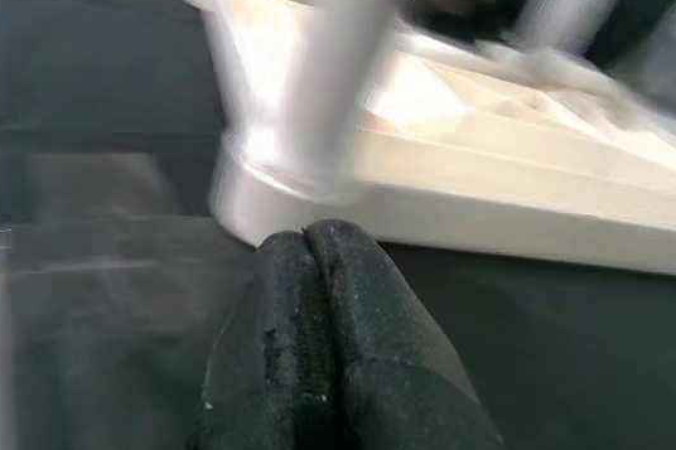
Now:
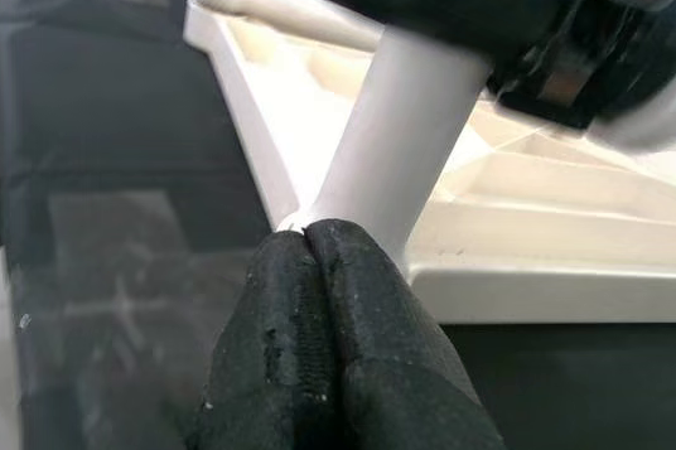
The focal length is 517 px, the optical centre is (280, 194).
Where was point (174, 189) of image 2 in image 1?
[159, 152]
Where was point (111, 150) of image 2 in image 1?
[94, 113]
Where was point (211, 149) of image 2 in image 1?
[197, 114]
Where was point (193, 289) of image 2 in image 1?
[178, 250]
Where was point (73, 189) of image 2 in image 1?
[54, 150]
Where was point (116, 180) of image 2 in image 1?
[99, 142]
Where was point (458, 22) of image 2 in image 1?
moved
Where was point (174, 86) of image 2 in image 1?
[160, 51]
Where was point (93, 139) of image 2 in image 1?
[75, 101]
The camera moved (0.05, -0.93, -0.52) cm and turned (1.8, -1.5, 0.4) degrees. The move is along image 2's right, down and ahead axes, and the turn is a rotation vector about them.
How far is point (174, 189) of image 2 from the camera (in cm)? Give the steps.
Match in image 1: (159, 152)
Lens distortion: small
With the camera's turn undone = (159, 152) rotated by (-1.8, 1.5, -0.4) degrees = (173, 169)
Parallax in y = 169 - 189 = -20 px
Pixels from centre = 169 - 194 = -25 px
Depth = (focal length · move down - pixels from centre · move ahead) / parallax = (517 · (-0.93) - (-25) · (-0.52)) / (-20) = (-480.81 - 13) / (-20) = -493.81 / (-20) = 24.7 cm
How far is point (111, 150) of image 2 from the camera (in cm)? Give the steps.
Match in image 1: (94, 113)
Lens distortion: small
With the camera's turn undone = (94, 113) rotated by (-1.8, 1.5, -0.4) degrees = (109, 131)
Parallax in y = 131 - 150 = -19 px
Pixels from centre = 131 - 194 = -63 px
Depth = (focal length · move down - pixels from centre · move ahead) / parallax = (517 · (-0.93) - (-63) · (-0.52)) / (-19) = (-480.81 - 32.76) / (-19) = -513.57 / (-19) = 27.0 cm
